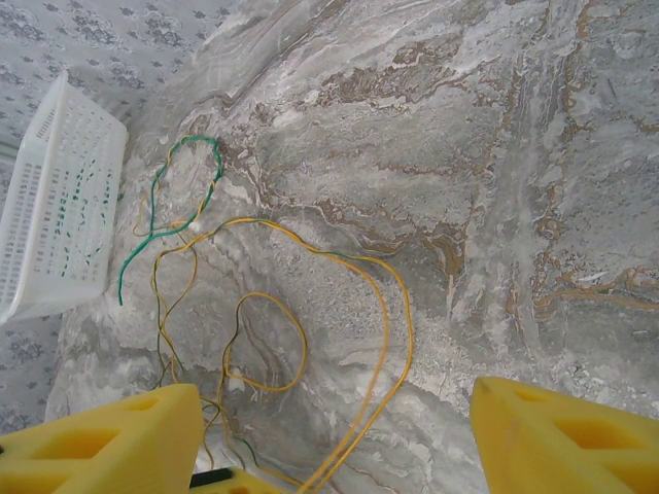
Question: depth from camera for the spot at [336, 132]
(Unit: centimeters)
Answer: 29.5cm

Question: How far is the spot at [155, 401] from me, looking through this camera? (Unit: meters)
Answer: 0.081m

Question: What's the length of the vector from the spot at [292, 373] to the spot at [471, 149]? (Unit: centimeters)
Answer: 18.1cm

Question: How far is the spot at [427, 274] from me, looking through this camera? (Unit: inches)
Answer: 8.6in

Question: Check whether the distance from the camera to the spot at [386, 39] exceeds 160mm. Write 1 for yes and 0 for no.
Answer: 1

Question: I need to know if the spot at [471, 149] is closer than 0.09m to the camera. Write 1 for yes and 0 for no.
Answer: 0

